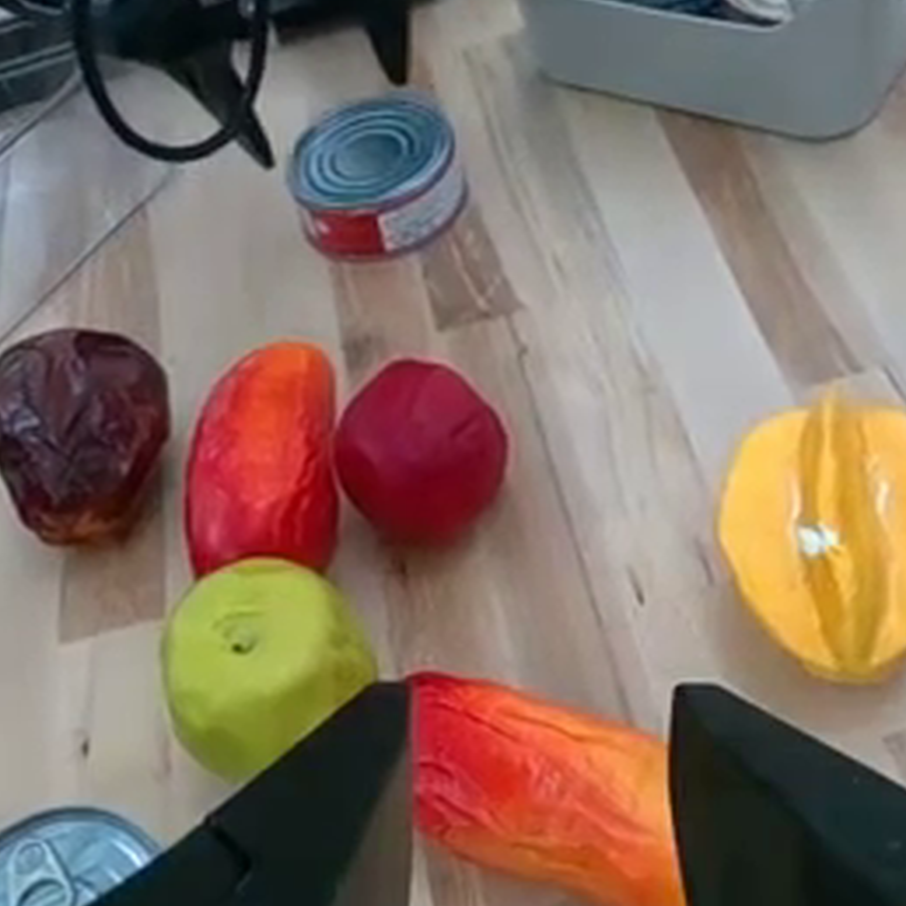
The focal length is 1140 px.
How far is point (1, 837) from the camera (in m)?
0.375
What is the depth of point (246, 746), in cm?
36.0
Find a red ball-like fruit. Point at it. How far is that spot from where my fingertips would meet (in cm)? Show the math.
Where the fingertips would meet: pixel (547, 730), depth: about 10.9 cm
Red ball-like fruit: pixel (421, 446), depth: about 40.9 cm
Forward = object depth - fingertip depth = 40.9 - 10.9 = 30.0 cm
Right of the fingertips: about -1.6 cm
Down from the fingertips: about -5.1 cm
Distance = sqrt(forward^2 + right^2 + down^2) = sqrt(30.0^2 + (-1.6)^2 + (-5.1)^2) = 30.5 cm
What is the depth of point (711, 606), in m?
0.408
